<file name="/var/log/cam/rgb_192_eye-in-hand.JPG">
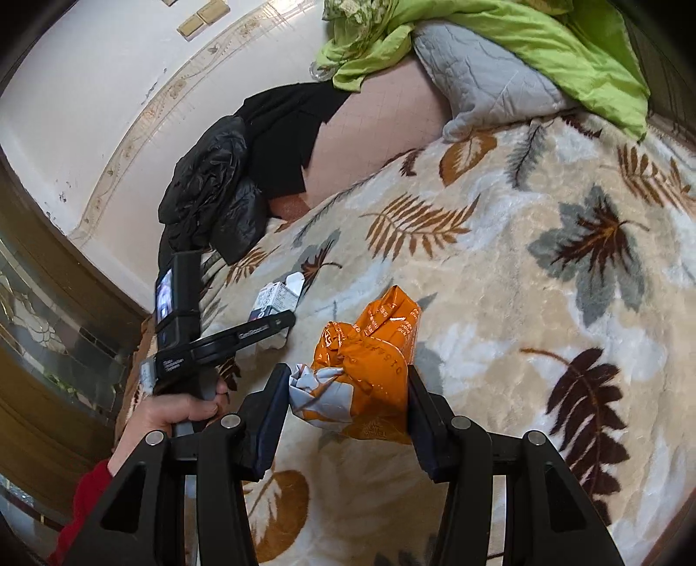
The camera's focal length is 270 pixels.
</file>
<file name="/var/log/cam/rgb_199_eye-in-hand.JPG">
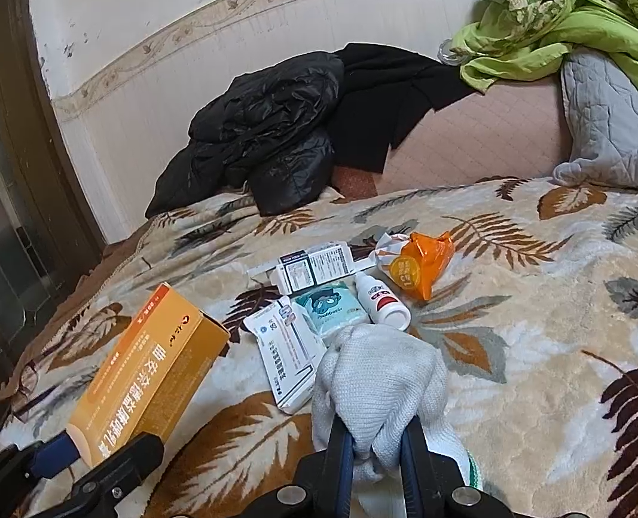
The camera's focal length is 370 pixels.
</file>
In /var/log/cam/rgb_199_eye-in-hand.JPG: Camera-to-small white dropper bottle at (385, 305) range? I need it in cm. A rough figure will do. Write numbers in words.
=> thirty centimetres
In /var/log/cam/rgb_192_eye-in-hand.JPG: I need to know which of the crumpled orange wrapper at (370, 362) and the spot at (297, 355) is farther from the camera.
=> the spot at (297, 355)
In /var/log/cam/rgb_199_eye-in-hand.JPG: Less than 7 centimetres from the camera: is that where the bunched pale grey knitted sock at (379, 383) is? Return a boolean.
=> false
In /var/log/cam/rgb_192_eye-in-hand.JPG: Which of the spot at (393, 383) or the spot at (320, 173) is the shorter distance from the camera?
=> the spot at (393, 383)
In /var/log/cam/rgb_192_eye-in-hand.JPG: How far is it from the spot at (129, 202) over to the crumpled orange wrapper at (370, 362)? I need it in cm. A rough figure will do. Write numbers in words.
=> one hundred fourteen centimetres
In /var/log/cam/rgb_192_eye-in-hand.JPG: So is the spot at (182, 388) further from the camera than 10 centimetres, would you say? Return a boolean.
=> true
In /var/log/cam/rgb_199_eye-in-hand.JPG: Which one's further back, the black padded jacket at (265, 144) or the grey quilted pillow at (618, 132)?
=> the black padded jacket
